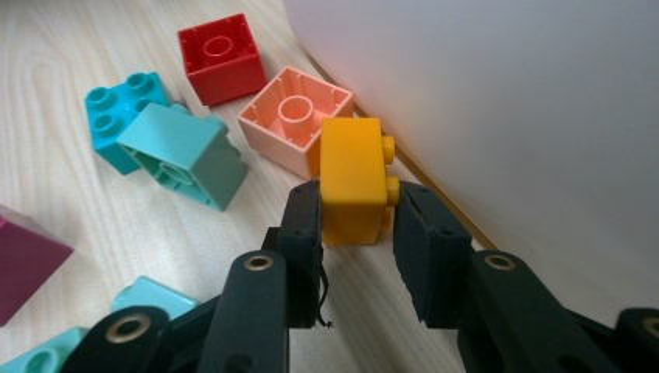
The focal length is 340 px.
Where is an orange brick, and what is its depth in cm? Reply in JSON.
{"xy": [353, 181], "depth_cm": 8.7}
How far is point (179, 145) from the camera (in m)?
0.110
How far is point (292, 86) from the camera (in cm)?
13.7
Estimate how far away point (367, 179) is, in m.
0.087
